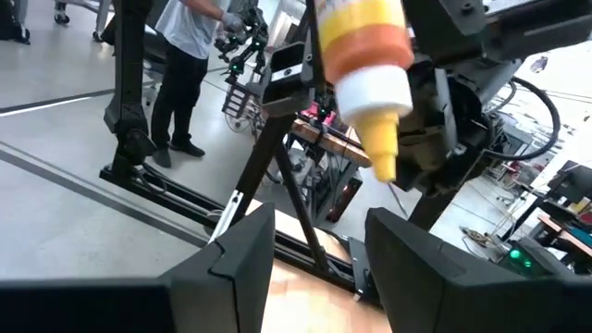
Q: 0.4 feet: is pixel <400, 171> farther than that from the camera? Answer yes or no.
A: yes
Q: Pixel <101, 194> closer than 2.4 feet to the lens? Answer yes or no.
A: no
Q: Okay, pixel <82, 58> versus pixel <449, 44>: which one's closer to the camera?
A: pixel <449, 44>
